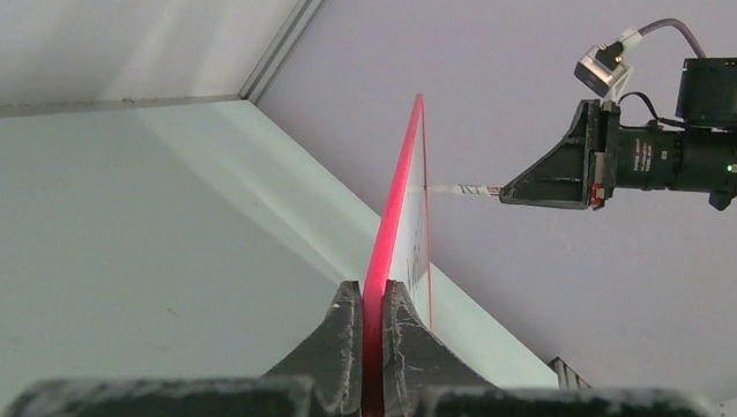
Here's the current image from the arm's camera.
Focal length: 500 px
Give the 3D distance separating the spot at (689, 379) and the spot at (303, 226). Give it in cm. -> My estimate is 68.4 cm.
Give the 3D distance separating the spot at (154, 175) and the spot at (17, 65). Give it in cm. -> My estimate is 15.0 cm.
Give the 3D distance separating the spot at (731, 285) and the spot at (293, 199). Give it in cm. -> My estimate is 68.4 cm.
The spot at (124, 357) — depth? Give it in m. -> 0.349 m or so.
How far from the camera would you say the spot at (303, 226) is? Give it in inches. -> Looks like 25.7 in.
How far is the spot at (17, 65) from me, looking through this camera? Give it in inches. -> I'd estimate 18.4 in.
